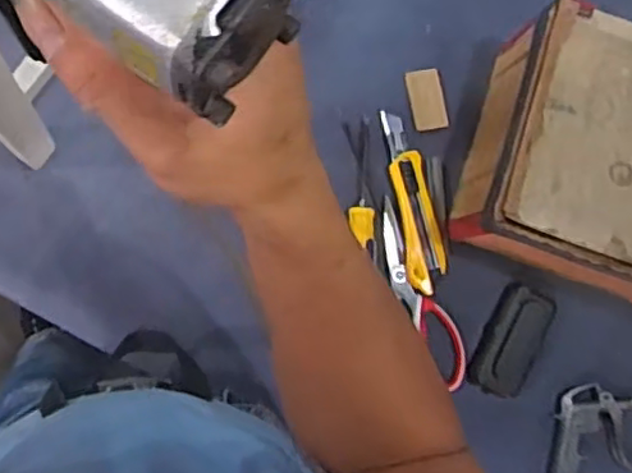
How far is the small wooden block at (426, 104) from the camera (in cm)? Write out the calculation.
Edge pixels: (420, 69), (432, 131)
Physical size ≈ 6.3 cm
Apparent size = √((432 − 420)² + (131 − 69)²) = 63 px
Focal length ≈ 760 px
Distance from the camera = focal length × physical size ÷ apparent size = 760 × 6.3 ÷ 63 = 76.0 cm
